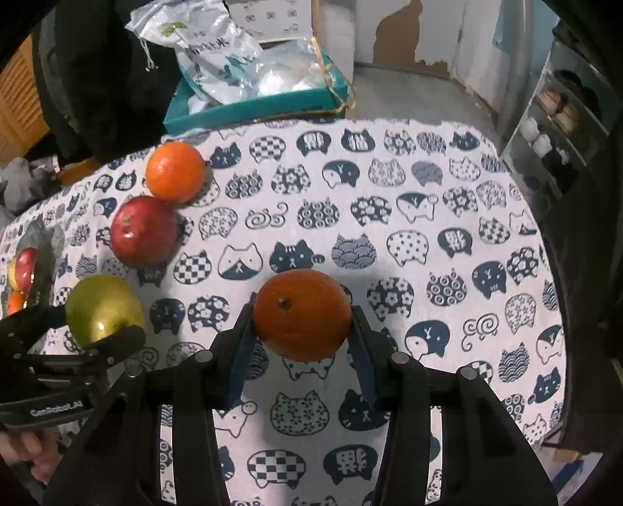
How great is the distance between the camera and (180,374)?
61mm

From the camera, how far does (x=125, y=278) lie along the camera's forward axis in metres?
0.209

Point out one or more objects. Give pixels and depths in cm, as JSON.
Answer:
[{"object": "orange", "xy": [175, 171], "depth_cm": 20.2}, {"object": "apple", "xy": [144, 232], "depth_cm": 17.7}]

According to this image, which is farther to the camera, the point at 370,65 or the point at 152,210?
the point at 370,65

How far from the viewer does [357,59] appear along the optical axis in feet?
3.651

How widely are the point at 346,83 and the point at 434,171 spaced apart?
257 mm

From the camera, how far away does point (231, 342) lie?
81 millimetres

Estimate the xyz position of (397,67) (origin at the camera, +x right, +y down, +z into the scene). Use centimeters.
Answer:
(62.5, -119.7, 112.1)

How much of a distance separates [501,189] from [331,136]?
212mm

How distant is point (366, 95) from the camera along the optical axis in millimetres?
993

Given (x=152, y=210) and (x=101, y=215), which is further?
(x=101, y=215)

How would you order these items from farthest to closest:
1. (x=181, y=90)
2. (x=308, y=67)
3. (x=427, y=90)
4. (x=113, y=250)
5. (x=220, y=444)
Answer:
(x=427, y=90), (x=181, y=90), (x=308, y=67), (x=113, y=250), (x=220, y=444)

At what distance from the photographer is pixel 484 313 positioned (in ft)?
0.537

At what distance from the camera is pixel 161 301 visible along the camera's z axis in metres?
0.201

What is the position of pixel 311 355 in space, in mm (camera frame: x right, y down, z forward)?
(4, 44, 95)

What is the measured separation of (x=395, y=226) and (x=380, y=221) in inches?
0.60

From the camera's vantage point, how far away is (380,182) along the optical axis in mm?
238

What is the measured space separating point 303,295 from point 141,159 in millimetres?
319
